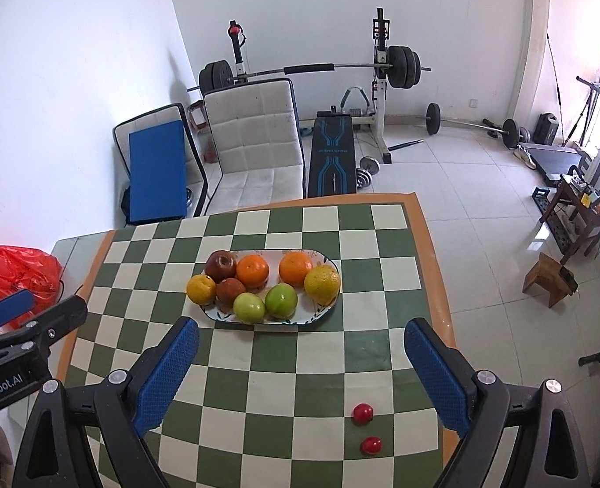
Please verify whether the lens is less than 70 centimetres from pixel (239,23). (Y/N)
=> N
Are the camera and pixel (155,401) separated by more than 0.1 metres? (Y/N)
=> N
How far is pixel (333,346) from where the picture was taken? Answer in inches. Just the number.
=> 17.6
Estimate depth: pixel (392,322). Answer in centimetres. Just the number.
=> 45.7
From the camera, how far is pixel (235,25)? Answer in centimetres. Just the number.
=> 135.1
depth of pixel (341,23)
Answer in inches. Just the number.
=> 60.3
